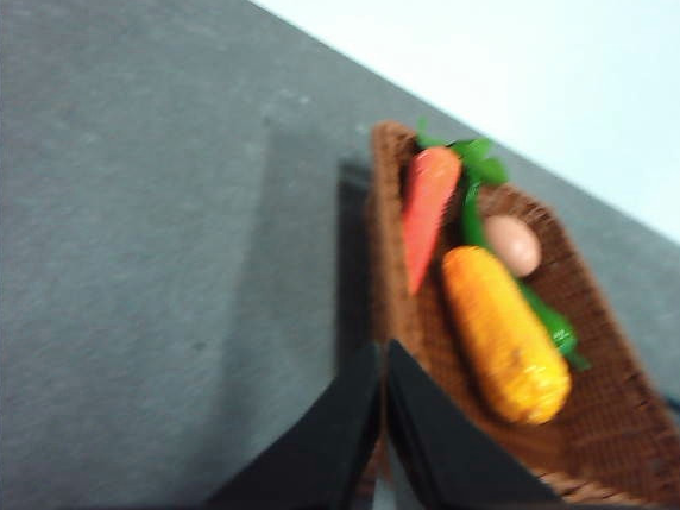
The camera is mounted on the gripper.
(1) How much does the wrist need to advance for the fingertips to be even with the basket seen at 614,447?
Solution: 5.9 inches
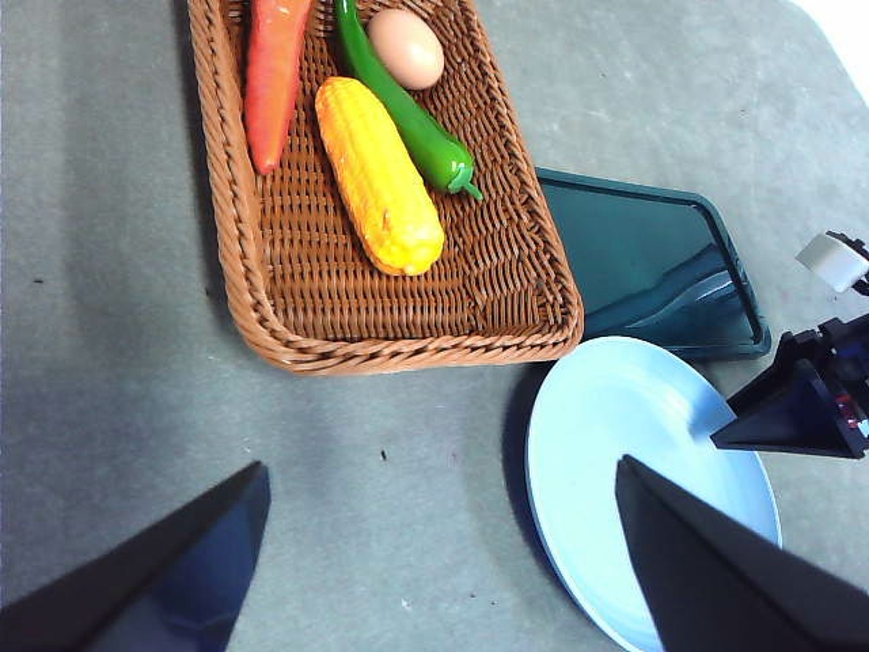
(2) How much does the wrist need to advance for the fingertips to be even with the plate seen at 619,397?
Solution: 11.0 inches
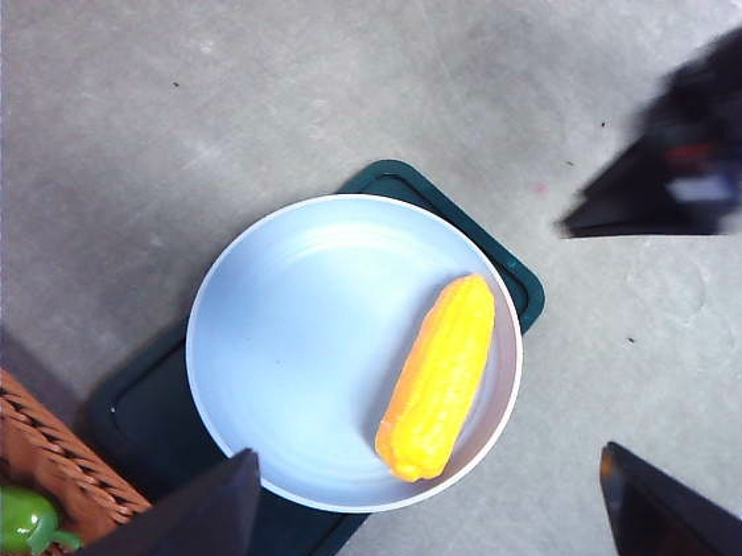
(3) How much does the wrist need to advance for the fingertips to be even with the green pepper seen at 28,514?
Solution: 5.1 inches
